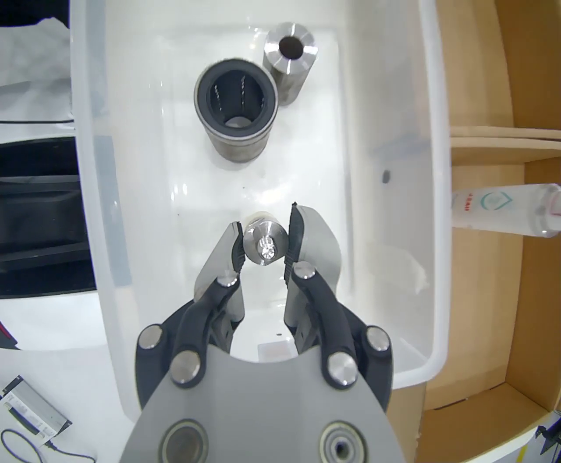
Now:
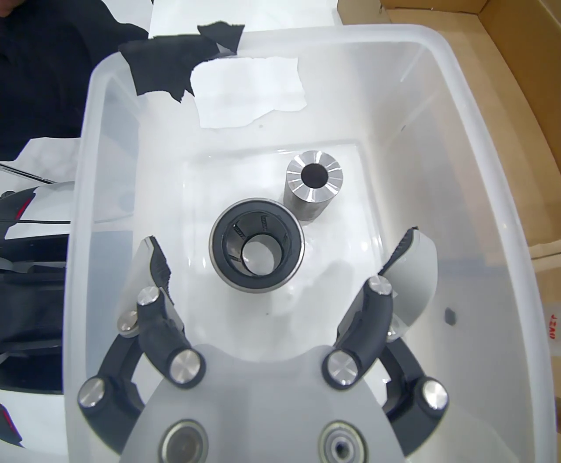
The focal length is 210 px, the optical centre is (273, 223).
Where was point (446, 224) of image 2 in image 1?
[395, 98]
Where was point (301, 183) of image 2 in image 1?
[278, 53]
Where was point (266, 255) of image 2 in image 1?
hidden
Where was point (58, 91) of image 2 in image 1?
out of view
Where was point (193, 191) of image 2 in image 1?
[168, 68]
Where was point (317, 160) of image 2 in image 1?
[293, 32]
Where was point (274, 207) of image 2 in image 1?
[252, 66]
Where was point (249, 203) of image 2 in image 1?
[230, 61]
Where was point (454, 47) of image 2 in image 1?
out of view
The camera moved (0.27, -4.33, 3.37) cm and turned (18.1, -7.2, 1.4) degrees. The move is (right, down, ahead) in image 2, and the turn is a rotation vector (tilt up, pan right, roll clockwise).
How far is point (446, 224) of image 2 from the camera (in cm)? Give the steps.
Match in image 1: (395, 98)
Lens distortion: too large to triangulate
Depth: about 11.2 cm
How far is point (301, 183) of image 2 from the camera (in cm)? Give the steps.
Match in image 1: (278, 53)
Lens distortion: too large to triangulate
Depth: about 13.8 cm
